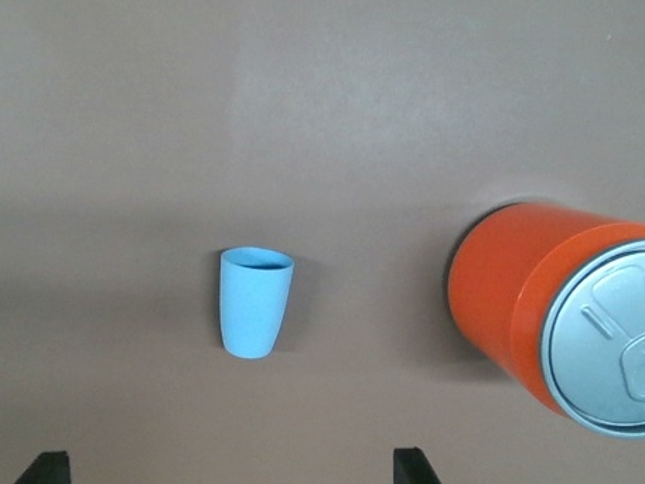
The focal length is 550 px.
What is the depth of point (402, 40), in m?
0.571
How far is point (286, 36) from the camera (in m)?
0.570
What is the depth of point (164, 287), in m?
0.625
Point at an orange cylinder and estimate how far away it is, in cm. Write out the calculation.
Pixel: (512, 263)
Endpoints: (492, 358), (584, 212)
Size in the image = √((584 − 492)² + (358 − 212)²) = 173 px
Real size ≈ 15.8 cm
Depth = focal length × real size / size in the image = 550 × 15.8 / 173 = 50.2 cm
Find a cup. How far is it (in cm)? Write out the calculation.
Pixel: (255, 283)
Endpoints: (253, 359), (258, 247)
Size in the image = √((258 − 253)² + (359 − 247)²) = 112 px
Real size ≈ 12.3 cm
Depth = focal length × real size / size in the image = 550 × 12.3 / 112 = 60.4 cm
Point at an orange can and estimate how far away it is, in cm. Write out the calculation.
Pixel: (594, 306)
Endpoints: (566, 415), (607, 217)
Size in the image = √((607 − 566)² + (415 − 217)²) = 202 px
Real size ≈ 16.6 cm
Depth = focal length × real size / size in the image = 550 × 16.6 / 202 = 45.2 cm
